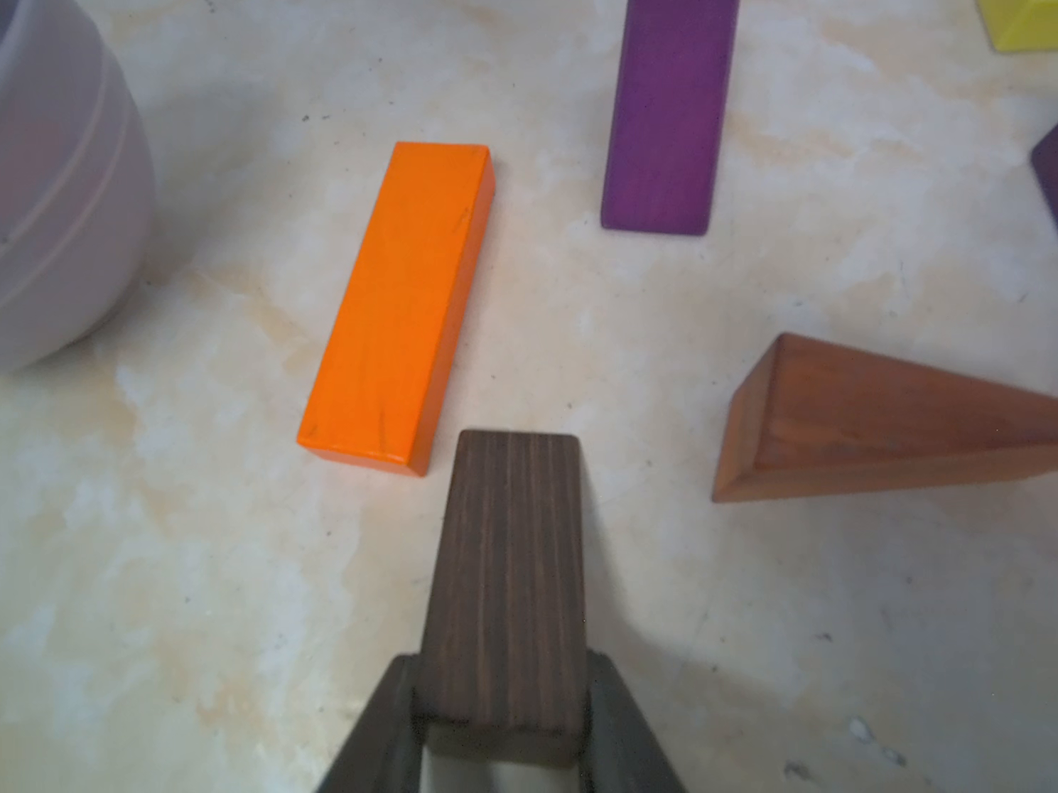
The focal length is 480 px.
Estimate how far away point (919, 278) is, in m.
0.120
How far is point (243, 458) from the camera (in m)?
0.129
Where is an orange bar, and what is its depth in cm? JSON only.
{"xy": [374, 406], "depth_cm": 11.2}
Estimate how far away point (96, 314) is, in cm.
12.3
